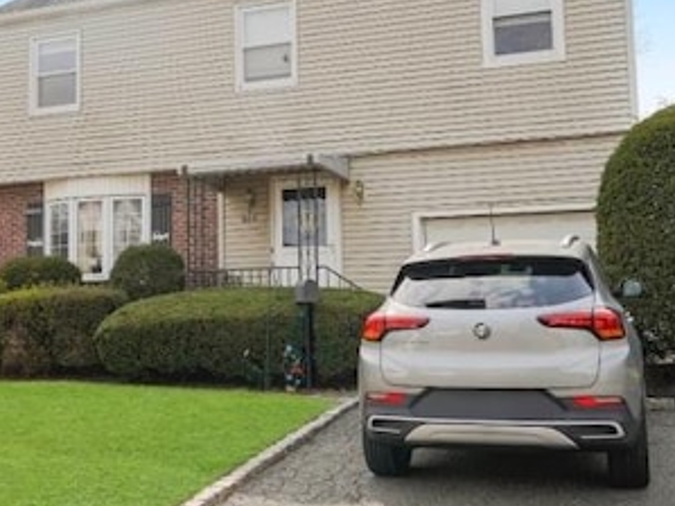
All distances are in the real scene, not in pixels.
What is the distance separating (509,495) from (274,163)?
8132 millimetres

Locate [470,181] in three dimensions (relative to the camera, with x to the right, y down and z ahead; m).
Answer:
(2.12, -1.15, 13.50)

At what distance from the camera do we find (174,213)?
1490 cm

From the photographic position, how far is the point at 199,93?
14857 mm

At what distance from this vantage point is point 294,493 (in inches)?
240

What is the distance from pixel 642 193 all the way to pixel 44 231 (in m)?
10.9

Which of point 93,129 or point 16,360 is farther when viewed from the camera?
point 93,129

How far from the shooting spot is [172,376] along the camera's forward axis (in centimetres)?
1155

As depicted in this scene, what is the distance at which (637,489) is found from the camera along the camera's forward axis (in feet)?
19.6

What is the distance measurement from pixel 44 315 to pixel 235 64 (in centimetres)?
571

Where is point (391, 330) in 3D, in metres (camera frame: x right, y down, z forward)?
(0.36, 0.52, 5.73)

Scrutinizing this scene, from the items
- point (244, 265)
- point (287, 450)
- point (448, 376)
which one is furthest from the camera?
point (244, 265)

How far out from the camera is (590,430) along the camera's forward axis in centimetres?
533

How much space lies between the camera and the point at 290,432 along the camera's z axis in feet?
25.7

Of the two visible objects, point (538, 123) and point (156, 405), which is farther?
point (538, 123)

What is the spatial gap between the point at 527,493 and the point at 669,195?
4.82m

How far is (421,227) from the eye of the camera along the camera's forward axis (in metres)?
13.7

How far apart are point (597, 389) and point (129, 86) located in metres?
12.1

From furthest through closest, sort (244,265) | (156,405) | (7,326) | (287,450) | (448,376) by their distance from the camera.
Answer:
(244,265) > (7,326) > (156,405) > (287,450) > (448,376)

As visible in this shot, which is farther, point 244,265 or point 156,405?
point 244,265

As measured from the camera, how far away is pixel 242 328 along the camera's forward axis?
10754 millimetres

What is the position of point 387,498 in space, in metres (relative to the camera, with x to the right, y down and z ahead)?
(0.33, 1.69, 5.92)

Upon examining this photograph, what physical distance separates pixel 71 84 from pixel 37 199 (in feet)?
7.66
